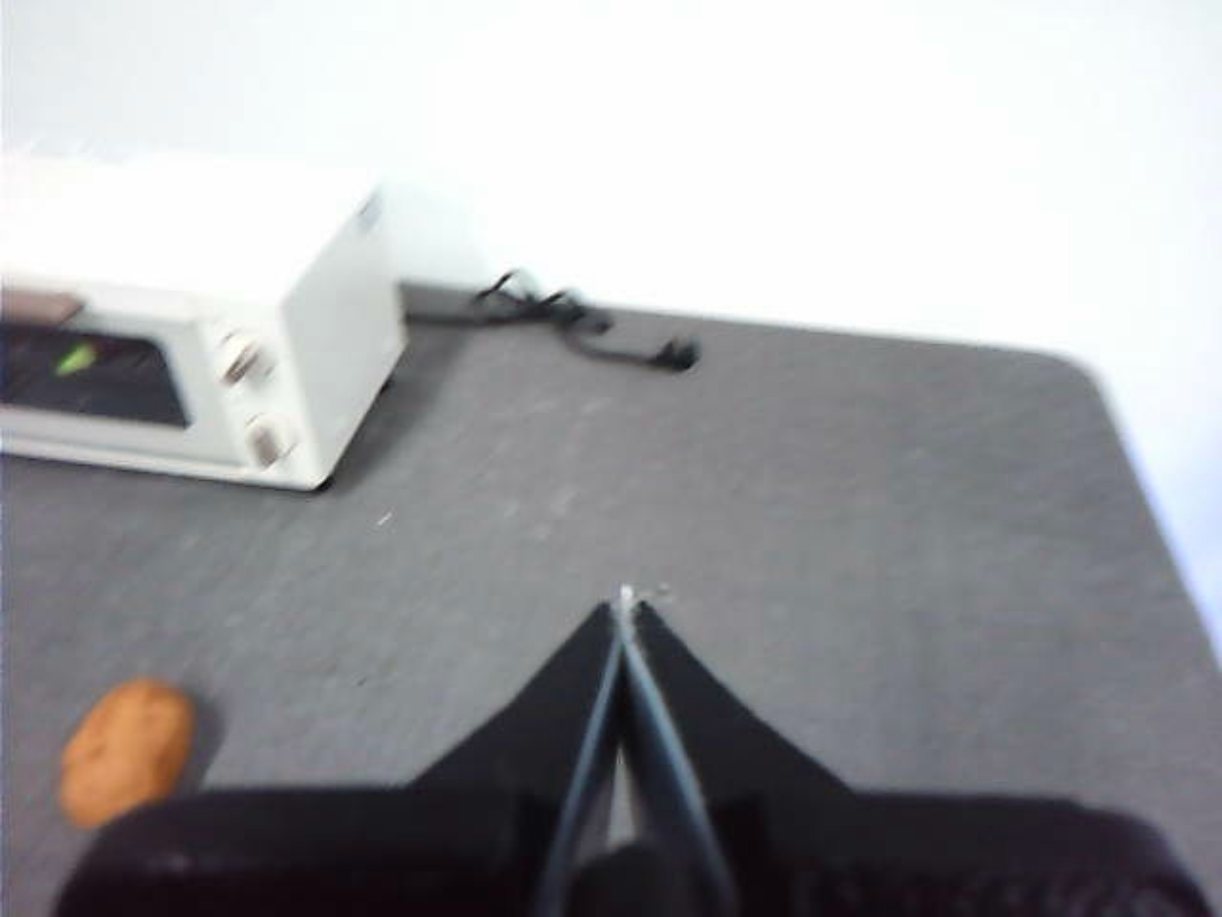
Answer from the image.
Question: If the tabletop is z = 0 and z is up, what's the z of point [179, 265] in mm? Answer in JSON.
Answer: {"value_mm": 204}

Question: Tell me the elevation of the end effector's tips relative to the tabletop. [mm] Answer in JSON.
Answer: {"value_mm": 405}

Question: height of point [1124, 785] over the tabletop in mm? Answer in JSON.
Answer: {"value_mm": 0}

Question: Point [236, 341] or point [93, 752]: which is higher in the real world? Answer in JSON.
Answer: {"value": "point [236, 341]"}

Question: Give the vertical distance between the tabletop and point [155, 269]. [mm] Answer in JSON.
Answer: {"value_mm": 204}

